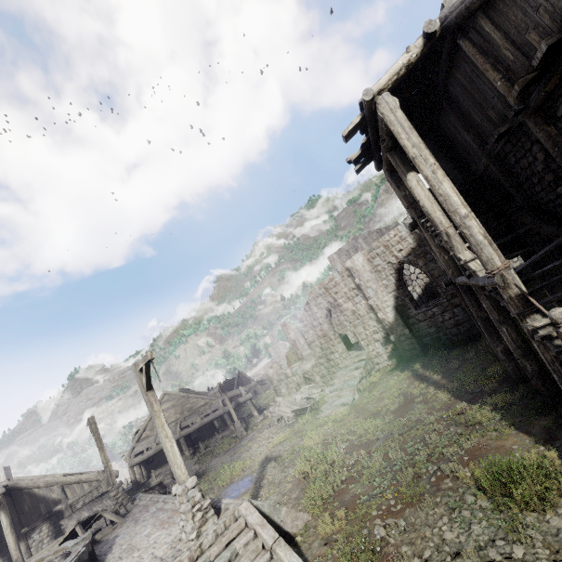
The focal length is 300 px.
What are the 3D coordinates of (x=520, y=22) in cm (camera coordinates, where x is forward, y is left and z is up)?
(535, -426, 459)

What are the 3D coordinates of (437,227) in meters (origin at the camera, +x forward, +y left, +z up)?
(9.04, -4.73, 1.62)

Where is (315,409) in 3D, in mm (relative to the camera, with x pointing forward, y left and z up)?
(20985, -2412, -9037)

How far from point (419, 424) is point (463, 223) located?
25.7 feet

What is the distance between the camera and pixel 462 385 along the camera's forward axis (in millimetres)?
12664

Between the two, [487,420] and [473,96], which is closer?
[473,96]

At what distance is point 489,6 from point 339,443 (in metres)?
14.6

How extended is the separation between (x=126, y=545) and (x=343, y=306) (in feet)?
55.7

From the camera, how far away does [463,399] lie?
1158 centimetres

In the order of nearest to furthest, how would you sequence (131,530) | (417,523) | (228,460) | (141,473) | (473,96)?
1. (417,523)
2. (473,96)
3. (131,530)
4. (228,460)
5. (141,473)

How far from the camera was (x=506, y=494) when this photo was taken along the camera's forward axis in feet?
18.6

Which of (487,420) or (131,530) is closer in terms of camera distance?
(487,420)

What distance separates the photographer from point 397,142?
363 inches

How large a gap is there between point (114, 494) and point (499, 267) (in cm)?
1861

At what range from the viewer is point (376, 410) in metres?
15.9

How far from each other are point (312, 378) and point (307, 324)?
451 centimetres

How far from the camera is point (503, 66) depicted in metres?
6.32

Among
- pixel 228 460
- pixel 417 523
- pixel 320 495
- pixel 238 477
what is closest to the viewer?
pixel 417 523

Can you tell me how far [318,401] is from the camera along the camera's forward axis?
71.5 ft

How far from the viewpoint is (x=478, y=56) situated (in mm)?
6660

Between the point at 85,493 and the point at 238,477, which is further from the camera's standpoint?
the point at 85,493

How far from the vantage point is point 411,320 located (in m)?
18.7

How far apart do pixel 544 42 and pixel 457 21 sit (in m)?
2.95
